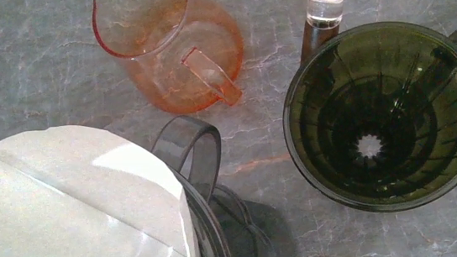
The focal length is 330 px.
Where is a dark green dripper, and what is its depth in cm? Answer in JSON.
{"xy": [383, 112], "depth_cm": 23.4}
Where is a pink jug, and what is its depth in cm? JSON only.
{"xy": [169, 40], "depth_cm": 21.3}
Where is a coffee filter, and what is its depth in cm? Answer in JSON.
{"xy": [81, 212], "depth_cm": 11.0}
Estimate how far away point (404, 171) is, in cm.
20.7
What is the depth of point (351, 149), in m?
0.254
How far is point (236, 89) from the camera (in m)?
0.232
